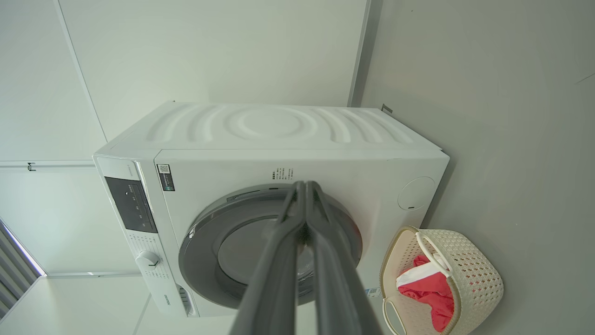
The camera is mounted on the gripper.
[request] How far would I have to move to get from point column 277, row 13 to point column 154, row 161 in a straight line, in cm? Number only.
[reply] 58.1
[request] Of point column 277, row 13 and point column 154, row 161, is the latter farther from the camera? True or false?
[reply] false
[request] Estimate, in the real 3D scene, the distance from point column 156, row 23 to point column 300, row 65. (Unit: cm) Number only.
[reply] 43.7
[request] Depth estimate for point column 217, row 30, please. (Unit: cm) Number only.
[reply] 66.8
